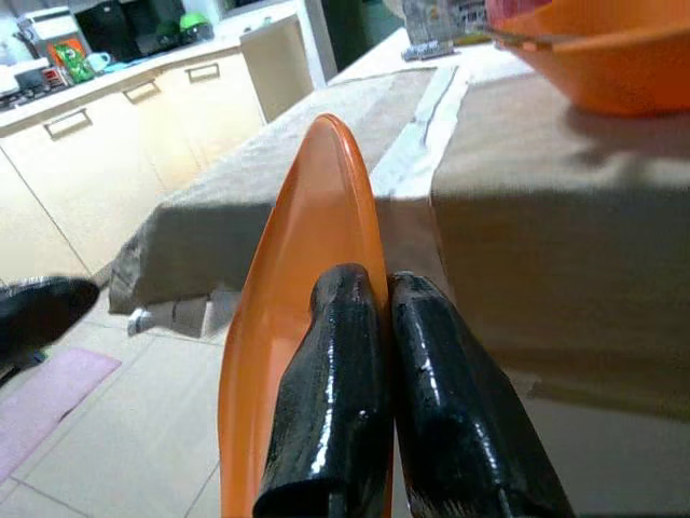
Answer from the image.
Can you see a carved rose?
No

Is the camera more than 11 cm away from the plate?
Yes

